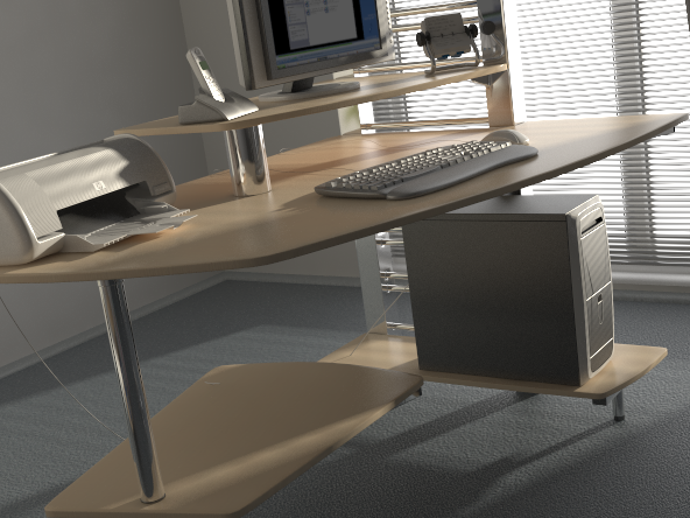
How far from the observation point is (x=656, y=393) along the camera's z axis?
2.70 m

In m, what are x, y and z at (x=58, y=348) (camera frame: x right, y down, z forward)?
(-1.05, 0.33, 3.78)

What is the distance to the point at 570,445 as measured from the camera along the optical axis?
8.11 feet

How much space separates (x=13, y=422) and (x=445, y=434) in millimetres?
1361

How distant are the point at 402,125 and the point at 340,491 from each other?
40.4 inches

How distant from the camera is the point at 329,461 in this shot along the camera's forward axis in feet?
8.41

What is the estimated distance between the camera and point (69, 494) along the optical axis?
75.3 inches

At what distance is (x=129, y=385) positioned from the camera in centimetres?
177

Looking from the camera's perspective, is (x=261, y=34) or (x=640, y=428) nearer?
(x=261, y=34)

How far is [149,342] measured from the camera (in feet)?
12.3

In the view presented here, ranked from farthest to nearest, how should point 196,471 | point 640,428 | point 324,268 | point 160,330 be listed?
point 324,268 → point 160,330 → point 640,428 → point 196,471

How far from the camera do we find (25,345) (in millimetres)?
3683

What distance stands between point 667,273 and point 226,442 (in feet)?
6.67

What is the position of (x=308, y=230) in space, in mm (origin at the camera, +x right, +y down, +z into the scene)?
(-61, -47, 1718)

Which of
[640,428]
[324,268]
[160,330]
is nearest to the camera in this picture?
[640,428]

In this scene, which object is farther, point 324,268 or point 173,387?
point 324,268

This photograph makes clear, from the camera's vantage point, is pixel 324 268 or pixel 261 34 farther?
pixel 324 268

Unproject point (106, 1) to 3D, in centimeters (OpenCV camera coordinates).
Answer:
(-91, -98, 395)

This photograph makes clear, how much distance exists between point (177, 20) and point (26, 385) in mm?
1665

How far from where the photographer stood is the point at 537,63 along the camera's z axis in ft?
11.6

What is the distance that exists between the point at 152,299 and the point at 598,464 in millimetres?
2302

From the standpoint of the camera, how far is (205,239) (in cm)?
176

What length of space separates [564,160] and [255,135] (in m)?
0.62
